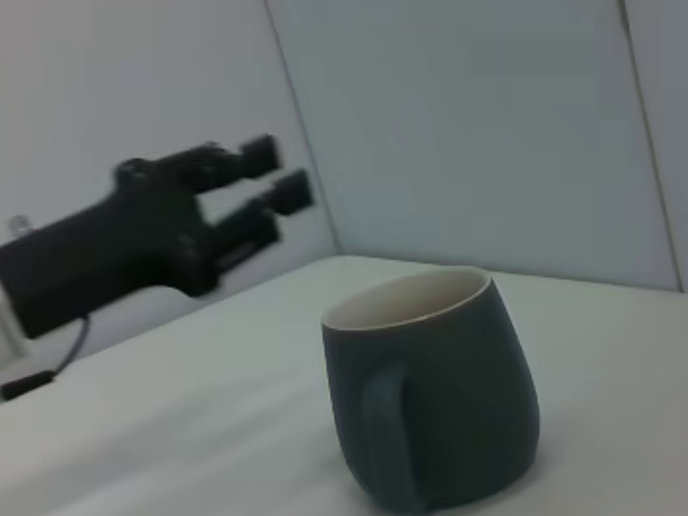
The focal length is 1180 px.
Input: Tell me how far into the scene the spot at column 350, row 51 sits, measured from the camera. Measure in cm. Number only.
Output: 89
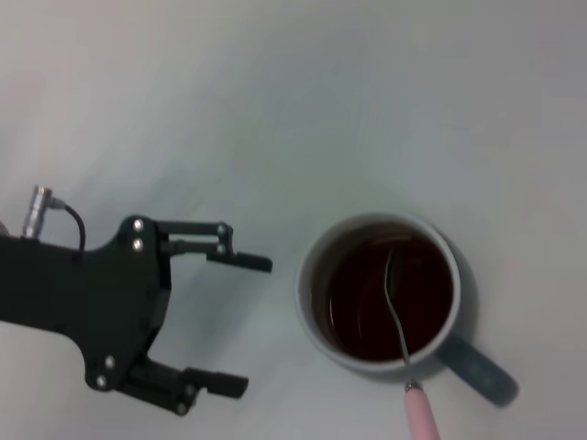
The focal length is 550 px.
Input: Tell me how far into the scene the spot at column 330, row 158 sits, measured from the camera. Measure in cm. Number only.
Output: 38
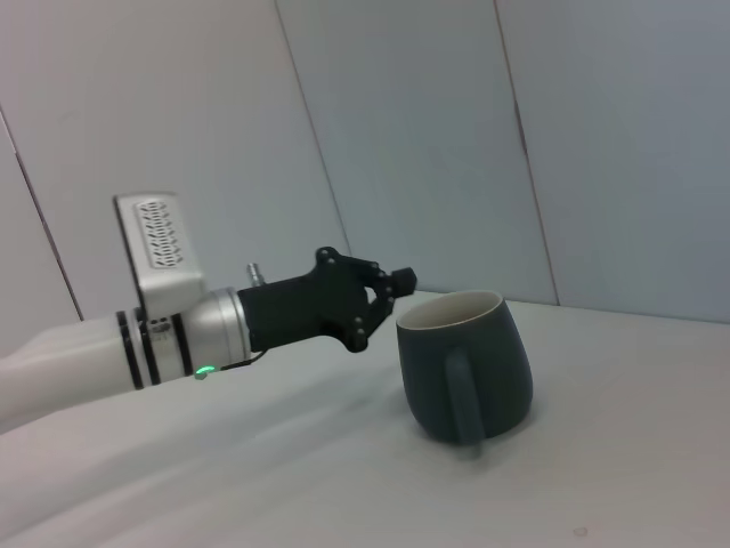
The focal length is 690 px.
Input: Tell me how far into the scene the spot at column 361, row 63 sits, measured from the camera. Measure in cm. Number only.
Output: 82
